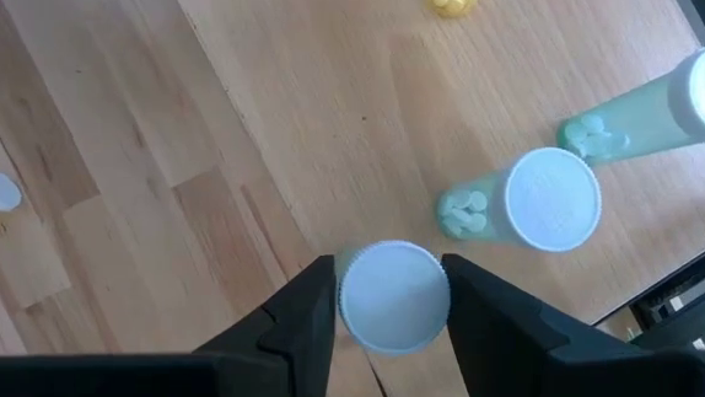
**Please report the distance between the lens and the spot at pixel column 62, row 301.**
It's about 27.4 cm away.

**Compute the depth of the green bottle at column 394, row 298 in camera coordinates.**
Roughly 9.2 cm.

**In three-dimensional space, how far apart are the spot at pixel column 268, row 141 and the green bottle at column 394, row 298?**
Roughly 8.7 cm in a straight line.

**what depth is the spot at pixel column 687, row 119 at**
The spot at pixel column 687, row 119 sits about 10.8 cm away.

**If I'm looking through this camera, how far away is the spot at pixel column 268, row 141?**
Roughly 15.3 cm from the viewpoint.

**What's the range from the camera to the spot at pixel column 652, row 286?**
It's roughly 16.7 cm from the lens.

**Estimate depth: the spot at pixel column 149, row 239.**
It's roughly 28.4 cm from the lens.

